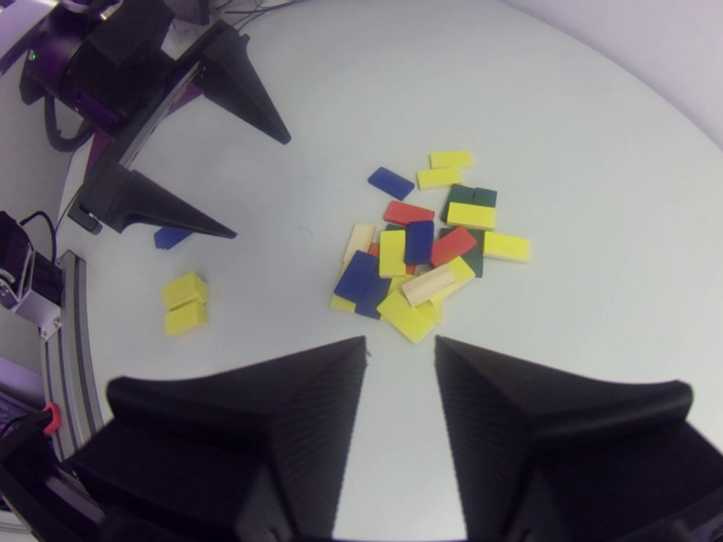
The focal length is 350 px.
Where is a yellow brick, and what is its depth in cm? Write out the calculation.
Location: (466, 215)
Edge pixels: (448, 213), (494, 219)
Size in the image = sqrt((494 - 448)**2 + (219 - 213)**2) = 46 px
Physical size ~ 4.1 cm
Depth = focal length * physical size / size in the image = 350 * 4.1 / 46 = 31.2 cm
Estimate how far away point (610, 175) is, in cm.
32.1
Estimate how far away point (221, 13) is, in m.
0.726
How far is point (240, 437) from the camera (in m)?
0.046
